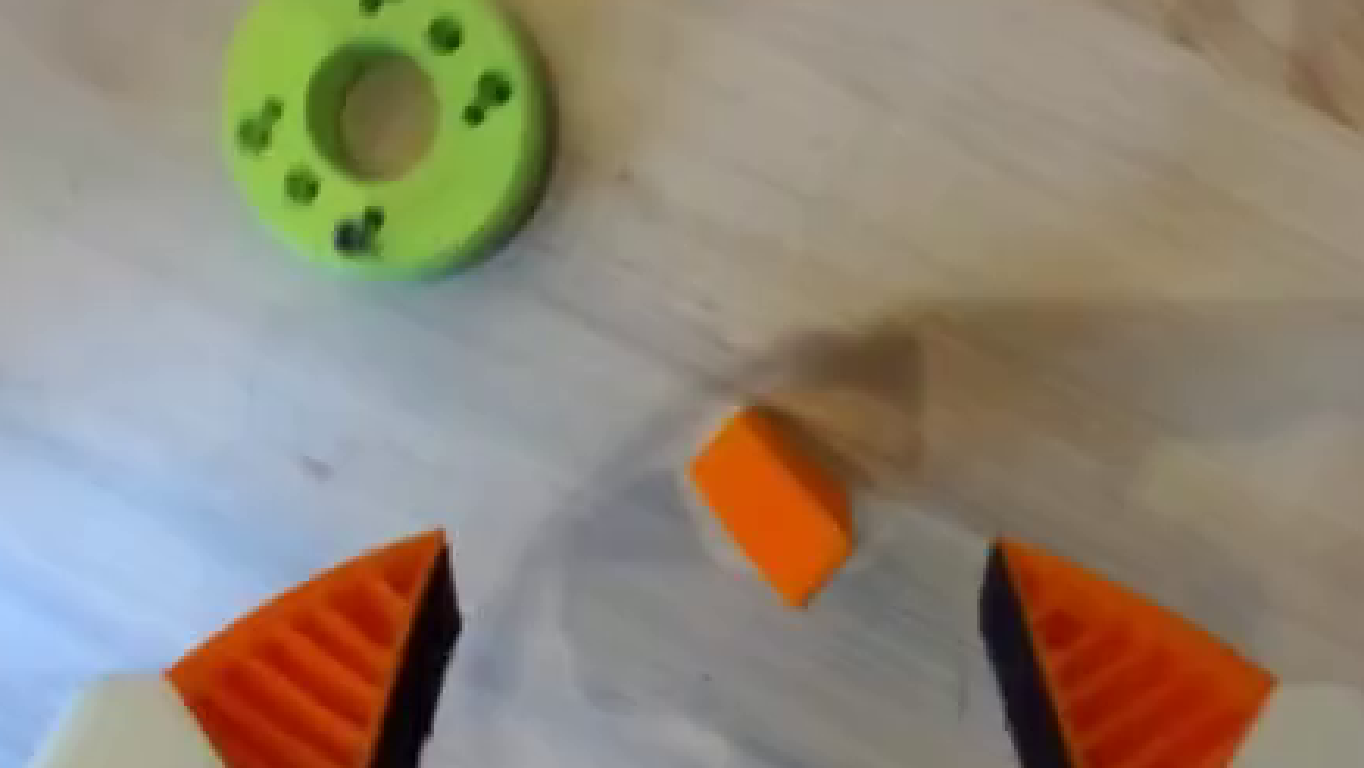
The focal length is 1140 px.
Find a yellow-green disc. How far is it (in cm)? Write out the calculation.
Pixel: (410, 226)
Edge pixels: (226, 129), (547, 129)
Apparent size = 547 - 226 = 321 px
True size: about 8.9 cm
Depth = focal length * true size / apparent size = 1140 * 8.9 / 321 = 31.6 cm
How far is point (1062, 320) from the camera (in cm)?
31.5
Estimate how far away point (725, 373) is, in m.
0.327
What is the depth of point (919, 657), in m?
0.333
